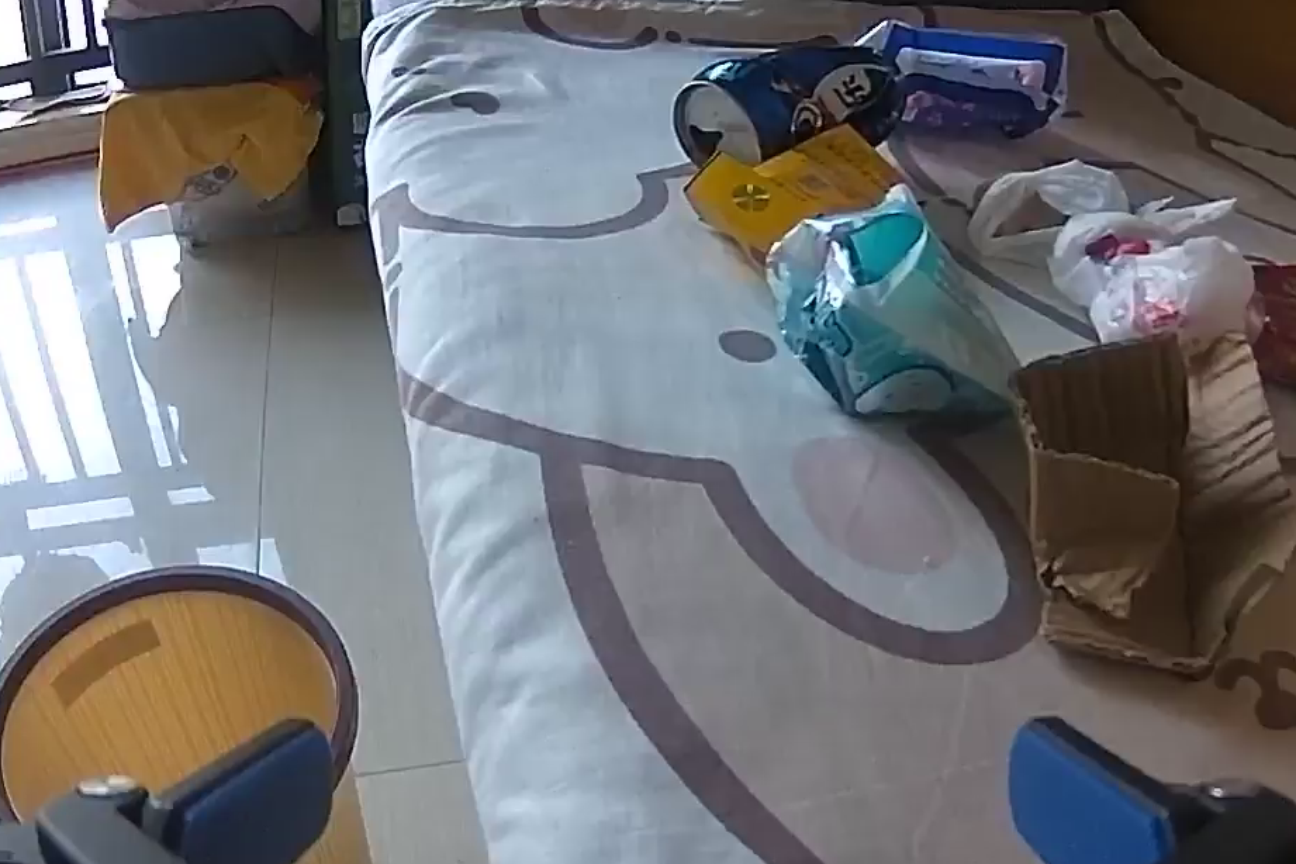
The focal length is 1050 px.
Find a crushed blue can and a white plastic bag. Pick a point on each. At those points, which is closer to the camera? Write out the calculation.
Crushed blue can: at (763, 104), depth: about 43.8 cm
White plastic bag: at (1137, 269), depth: about 34.9 cm
Compare the depths: 34.9 < 43.8
Answer: white plastic bag
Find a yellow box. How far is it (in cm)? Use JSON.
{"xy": [754, 206], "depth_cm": 39.2}
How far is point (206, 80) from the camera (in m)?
1.346
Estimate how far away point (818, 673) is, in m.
0.249
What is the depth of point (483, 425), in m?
0.316
